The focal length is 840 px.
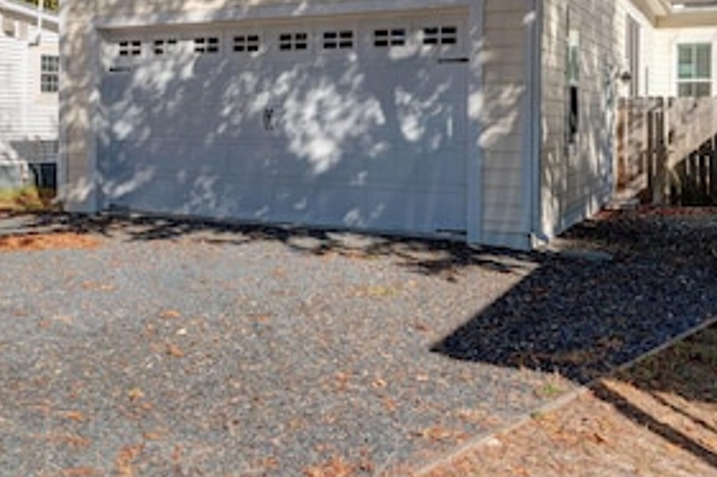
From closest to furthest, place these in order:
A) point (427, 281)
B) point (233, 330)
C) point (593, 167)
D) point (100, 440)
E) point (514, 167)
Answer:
point (100, 440), point (233, 330), point (427, 281), point (514, 167), point (593, 167)

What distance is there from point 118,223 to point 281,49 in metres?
3.09

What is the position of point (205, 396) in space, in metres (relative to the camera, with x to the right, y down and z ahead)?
(-0.85, 0.86, 4.66)

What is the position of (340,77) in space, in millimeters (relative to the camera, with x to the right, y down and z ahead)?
(-226, -1953, 10216)

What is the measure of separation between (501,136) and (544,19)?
136cm

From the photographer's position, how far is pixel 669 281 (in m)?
8.21

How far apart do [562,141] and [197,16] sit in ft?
15.4

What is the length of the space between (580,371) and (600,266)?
3506mm

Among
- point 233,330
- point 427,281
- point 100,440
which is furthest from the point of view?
point 427,281

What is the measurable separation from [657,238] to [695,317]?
12.3 ft

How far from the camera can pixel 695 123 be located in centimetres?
1414

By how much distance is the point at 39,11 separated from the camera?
1577cm

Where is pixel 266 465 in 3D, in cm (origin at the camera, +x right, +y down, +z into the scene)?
(-42, 98, 384)

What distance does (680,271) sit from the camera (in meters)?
8.69

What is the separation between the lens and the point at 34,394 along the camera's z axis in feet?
14.7

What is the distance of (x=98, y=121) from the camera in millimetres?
11207

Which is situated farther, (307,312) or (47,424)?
(307,312)

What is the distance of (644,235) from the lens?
35.4 feet

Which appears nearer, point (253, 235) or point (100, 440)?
point (100, 440)

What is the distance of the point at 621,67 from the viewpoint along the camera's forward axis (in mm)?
14562

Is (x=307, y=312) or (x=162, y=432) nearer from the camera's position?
(x=162, y=432)

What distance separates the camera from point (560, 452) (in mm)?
4308

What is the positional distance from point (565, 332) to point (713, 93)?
551 inches
